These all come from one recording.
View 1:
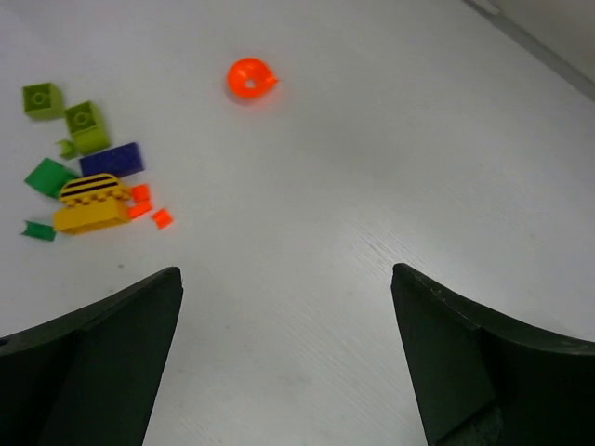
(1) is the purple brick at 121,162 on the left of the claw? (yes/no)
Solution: Yes
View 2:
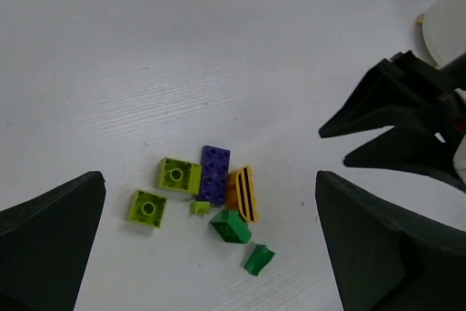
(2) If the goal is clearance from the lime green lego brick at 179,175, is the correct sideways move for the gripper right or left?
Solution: right
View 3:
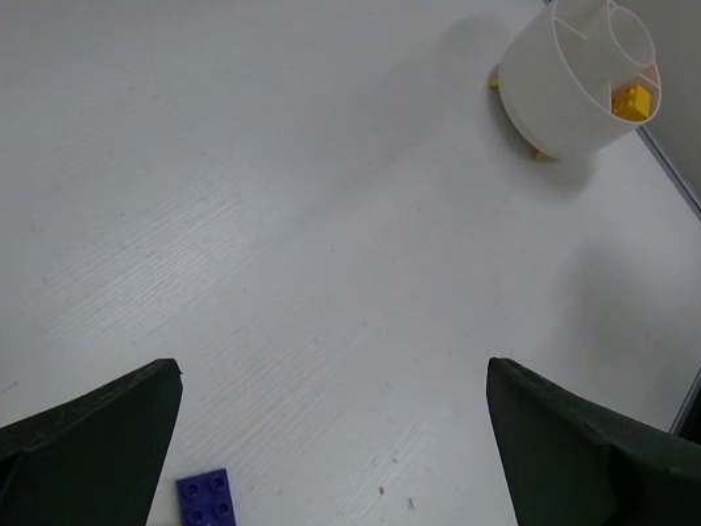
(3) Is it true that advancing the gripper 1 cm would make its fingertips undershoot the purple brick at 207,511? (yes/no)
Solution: Yes
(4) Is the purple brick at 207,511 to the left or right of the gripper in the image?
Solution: left
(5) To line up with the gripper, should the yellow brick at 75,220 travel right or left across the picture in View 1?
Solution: right
